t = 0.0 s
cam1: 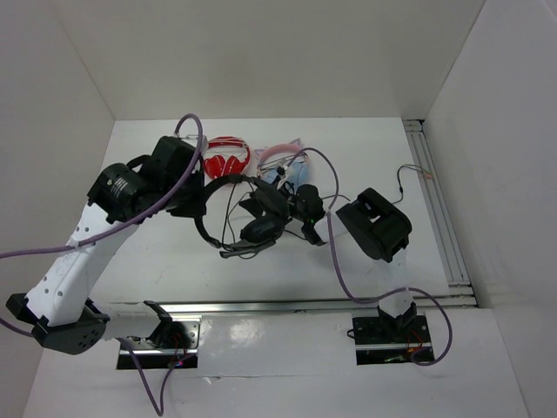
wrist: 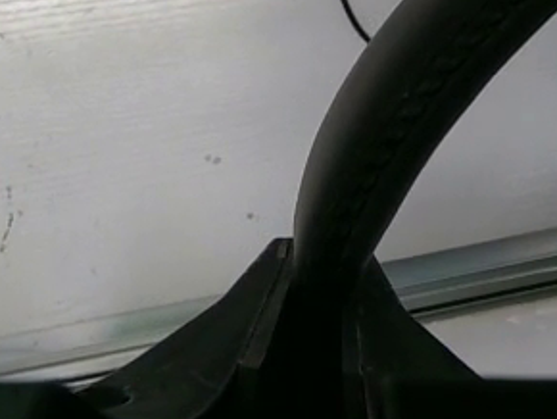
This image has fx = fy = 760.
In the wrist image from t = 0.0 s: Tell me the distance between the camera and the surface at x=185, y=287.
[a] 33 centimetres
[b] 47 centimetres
b
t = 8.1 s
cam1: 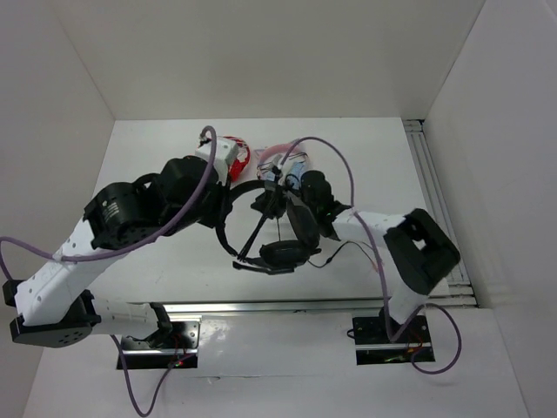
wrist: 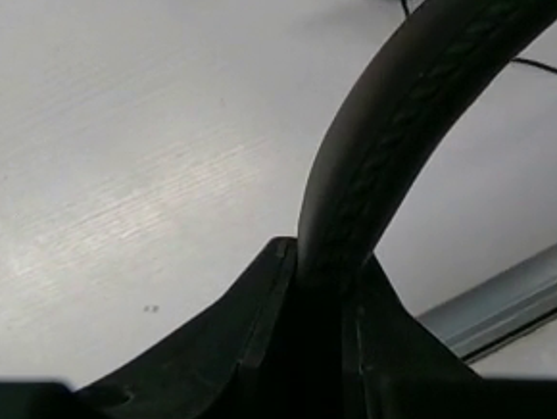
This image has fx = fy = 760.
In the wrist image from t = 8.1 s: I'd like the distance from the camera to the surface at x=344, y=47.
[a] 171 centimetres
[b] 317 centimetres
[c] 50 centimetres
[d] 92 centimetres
c
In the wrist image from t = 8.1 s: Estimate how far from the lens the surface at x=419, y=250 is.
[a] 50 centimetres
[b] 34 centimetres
a
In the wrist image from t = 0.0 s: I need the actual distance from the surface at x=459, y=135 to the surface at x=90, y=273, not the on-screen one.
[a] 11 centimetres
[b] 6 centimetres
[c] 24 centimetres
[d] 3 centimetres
c
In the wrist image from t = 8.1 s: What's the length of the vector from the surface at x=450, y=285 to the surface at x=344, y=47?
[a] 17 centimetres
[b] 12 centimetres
a
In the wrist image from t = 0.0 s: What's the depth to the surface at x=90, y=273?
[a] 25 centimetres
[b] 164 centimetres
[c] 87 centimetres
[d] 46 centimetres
d
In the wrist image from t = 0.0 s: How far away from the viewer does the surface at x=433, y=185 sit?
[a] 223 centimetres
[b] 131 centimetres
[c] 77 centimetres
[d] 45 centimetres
d
